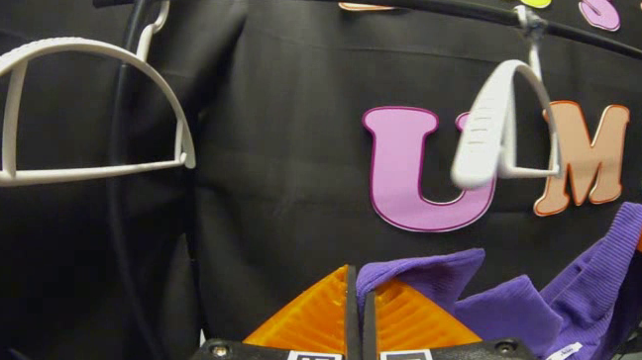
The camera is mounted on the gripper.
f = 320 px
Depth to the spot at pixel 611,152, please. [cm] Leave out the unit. 55.8
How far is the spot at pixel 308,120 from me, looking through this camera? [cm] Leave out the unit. 61.0
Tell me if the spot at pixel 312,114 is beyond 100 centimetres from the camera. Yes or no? no
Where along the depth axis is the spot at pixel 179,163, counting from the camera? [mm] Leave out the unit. 364
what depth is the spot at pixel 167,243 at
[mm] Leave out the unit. 520
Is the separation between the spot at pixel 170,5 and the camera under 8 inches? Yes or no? no
